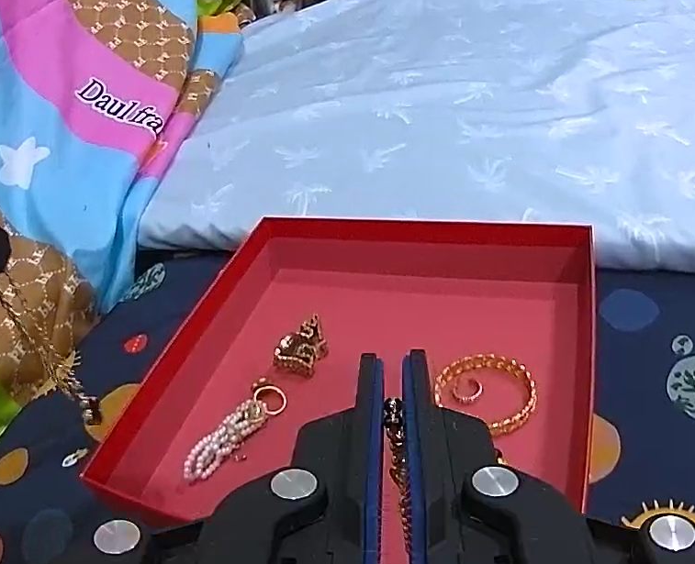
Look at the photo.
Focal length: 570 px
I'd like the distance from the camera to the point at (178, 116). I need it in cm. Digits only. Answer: 61
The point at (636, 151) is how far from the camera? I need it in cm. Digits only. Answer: 43
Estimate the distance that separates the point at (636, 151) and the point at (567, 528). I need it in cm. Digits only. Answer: 44
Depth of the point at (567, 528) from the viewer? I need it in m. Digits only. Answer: 0.07
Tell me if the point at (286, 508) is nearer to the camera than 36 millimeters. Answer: no
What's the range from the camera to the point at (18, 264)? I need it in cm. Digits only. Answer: 45
